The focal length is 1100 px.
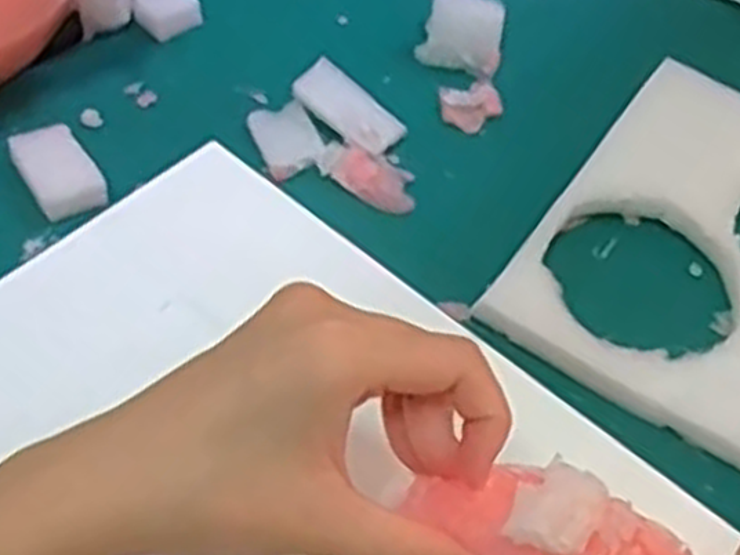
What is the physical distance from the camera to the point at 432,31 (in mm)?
539

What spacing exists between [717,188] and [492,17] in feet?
0.446

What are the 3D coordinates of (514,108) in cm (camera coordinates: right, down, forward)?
(6.8, -8.0, 51.9)

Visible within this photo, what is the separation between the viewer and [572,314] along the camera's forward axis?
17.21 inches

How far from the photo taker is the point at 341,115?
19.55 inches

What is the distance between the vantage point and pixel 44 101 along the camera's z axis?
497 millimetres

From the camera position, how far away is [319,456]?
27.2cm

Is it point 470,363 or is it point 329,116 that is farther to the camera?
point 329,116

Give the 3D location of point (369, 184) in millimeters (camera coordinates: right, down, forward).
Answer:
(0, -41, 481)

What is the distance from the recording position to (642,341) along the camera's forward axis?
1.422 feet

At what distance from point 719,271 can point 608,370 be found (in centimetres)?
7.6

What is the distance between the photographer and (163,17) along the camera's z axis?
1.745 ft

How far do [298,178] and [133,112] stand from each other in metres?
0.085

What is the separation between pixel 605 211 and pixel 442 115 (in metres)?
0.092

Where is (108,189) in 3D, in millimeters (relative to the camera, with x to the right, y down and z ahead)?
(-109, -36, 462)

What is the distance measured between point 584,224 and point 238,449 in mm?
254

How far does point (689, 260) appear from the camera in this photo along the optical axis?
0.473 metres

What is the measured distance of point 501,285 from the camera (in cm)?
43.8

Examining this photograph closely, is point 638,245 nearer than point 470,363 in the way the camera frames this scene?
No

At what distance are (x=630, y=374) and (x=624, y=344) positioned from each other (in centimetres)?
1.3
